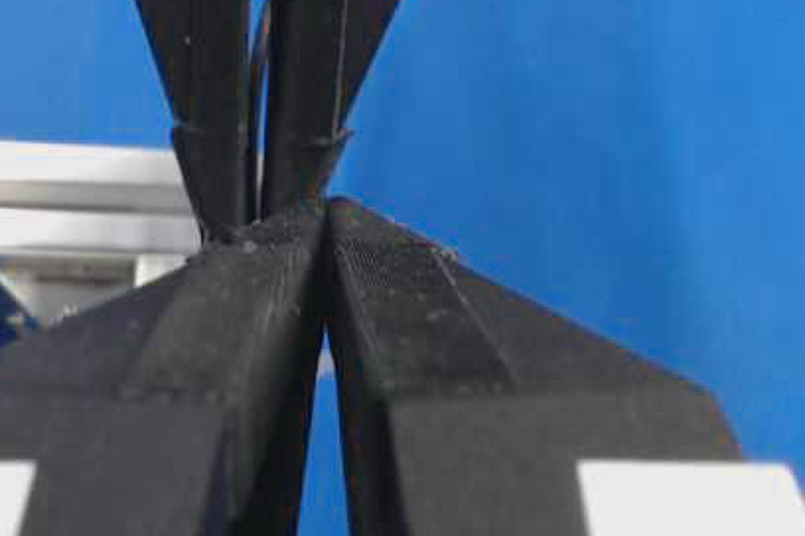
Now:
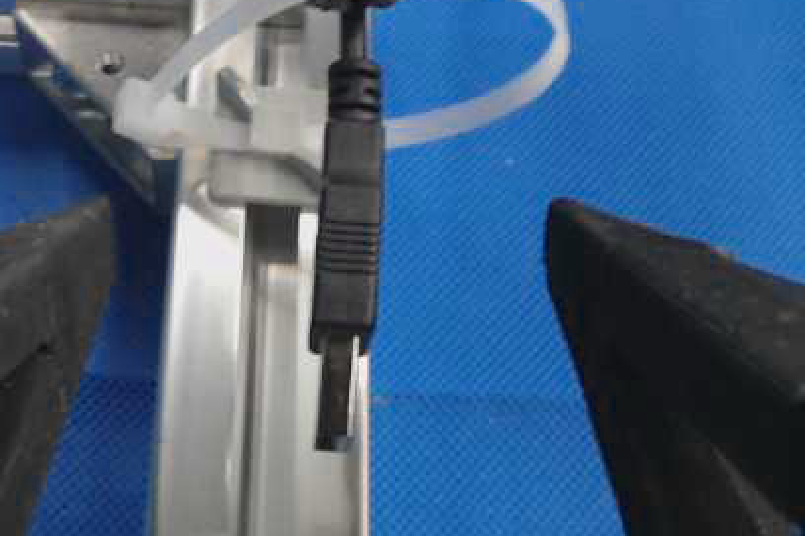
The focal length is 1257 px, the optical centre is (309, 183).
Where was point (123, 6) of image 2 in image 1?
[80, 269]
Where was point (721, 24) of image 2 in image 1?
[563, 261]
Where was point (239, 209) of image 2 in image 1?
hidden
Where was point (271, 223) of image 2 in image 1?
hidden
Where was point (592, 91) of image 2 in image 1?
hidden
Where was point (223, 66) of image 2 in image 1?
hidden
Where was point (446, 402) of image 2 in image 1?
out of view
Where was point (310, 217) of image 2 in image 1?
hidden
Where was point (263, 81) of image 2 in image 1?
hidden
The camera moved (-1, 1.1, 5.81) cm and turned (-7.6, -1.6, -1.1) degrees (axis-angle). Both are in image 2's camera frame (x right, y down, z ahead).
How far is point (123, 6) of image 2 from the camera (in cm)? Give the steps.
Match in image 1: (80, 269)
Lens distortion: small
With the camera's turn undone = (80, 269) rotated by (7.6, 1.6, 1.1) degrees = (116, 98)
Parallax in y = 98 - 6 = 92 px
Pixels from centre = 98 - 183 = -85 px
Depth = (focal length × move down - pixels from centre × move ahead) / parallax = (1257 × 1.1 - (-85) × 5.81) / 92 = (1382.7 - (-493.85)) / 92 = 1876.55 / 92 = 20.4 cm
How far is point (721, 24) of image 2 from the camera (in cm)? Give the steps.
Match in image 1: (563, 261)
Lens distortion: small
With the camera's turn undone = (563, 261) rotated by (7.6, 1.6, 1.1) degrees = (600, 99)
Parallax in x = 600 - 721 = -121 px
Pixels from centre = 600 - 309 = 291 px
Depth = (focal length × move right - pixels from centre × move ahead) / parallax = (1257 × (-1) - 291 × 5.81) / (-121) = (-1257 - 1690.71) / (-121) = -2947.71 / (-121) = 24.4 cm
